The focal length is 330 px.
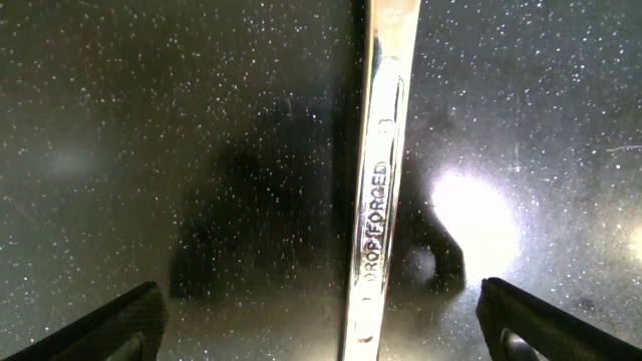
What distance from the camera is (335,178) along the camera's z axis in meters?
0.099

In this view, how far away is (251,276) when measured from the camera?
104 mm

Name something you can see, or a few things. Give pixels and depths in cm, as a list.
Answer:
- wrench [376, 201]: 9.6 cm

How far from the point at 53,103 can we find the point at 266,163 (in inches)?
2.51

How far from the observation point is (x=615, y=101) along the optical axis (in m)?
0.095

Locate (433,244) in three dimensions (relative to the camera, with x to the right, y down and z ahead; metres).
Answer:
(0.038, 0.020, 0.103)

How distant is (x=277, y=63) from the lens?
92mm

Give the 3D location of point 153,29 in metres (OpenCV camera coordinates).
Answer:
(-0.045, -0.042, 0.090)

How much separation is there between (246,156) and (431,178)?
5.6cm

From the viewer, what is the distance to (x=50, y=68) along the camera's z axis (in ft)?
0.300

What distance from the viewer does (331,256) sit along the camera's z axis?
0.339 feet

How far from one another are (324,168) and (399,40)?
0.134 feet

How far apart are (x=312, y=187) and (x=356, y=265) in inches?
1.09

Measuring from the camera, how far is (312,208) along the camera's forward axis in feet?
0.329

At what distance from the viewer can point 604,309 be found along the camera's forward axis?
10.8 centimetres
